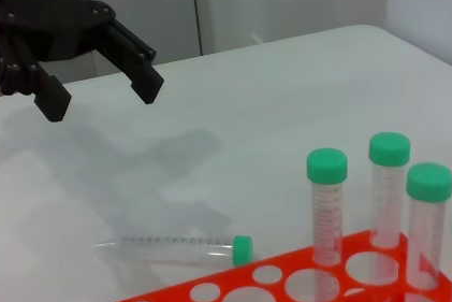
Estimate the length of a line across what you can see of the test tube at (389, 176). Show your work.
Actual size: about 6.9 cm
Endpoints: (389, 132), (389, 248)
Size in pixels = 248 - 132 = 116 px
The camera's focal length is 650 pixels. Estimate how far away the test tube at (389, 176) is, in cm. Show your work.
Depth = focal length * actual size / size in pixels = 650 * 6.9 / 116 = 38.7 cm
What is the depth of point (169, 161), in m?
0.601
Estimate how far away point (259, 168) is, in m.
0.581
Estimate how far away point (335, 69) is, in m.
0.765
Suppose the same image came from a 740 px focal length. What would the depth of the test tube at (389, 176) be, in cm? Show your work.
Depth = focal length * actual size / size in pixels = 740 * 6.9 / 116 = 44.0 cm
